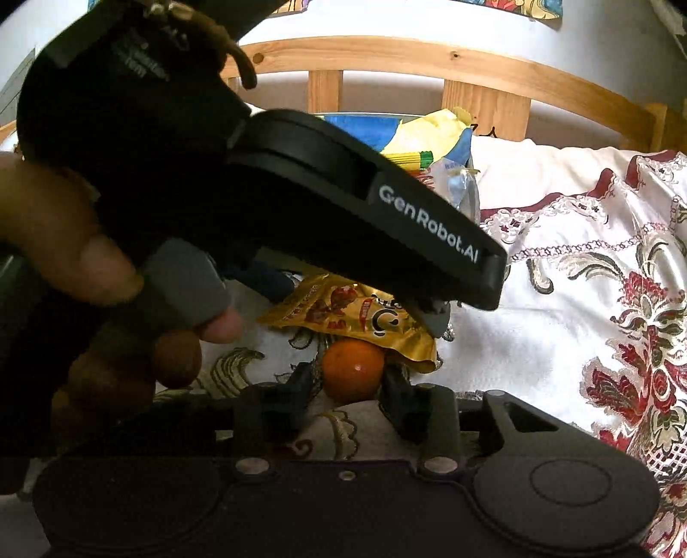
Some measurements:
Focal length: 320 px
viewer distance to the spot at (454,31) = 323mm
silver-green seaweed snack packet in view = no
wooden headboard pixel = (472,82)
